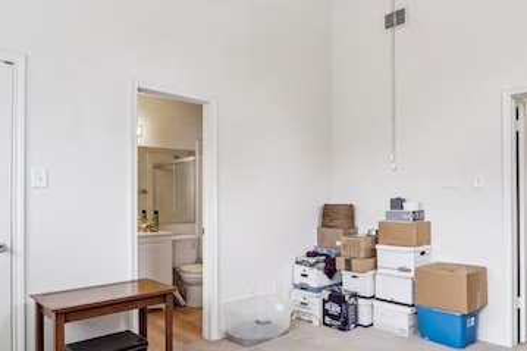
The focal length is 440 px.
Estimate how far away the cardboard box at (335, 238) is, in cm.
432.8
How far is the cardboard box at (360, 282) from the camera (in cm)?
397.7
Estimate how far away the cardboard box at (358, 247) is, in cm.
398.0
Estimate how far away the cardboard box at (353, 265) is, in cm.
396.3
